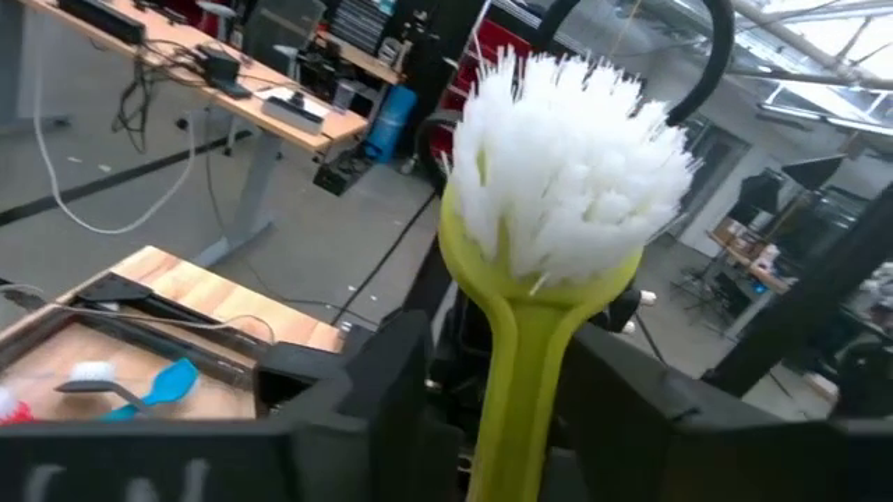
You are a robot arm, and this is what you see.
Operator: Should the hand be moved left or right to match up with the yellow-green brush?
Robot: From the hand's current position, the yellow-green brush is to the right.
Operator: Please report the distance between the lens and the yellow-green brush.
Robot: The distance from the camera to the yellow-green brush comes out to 0.076m.
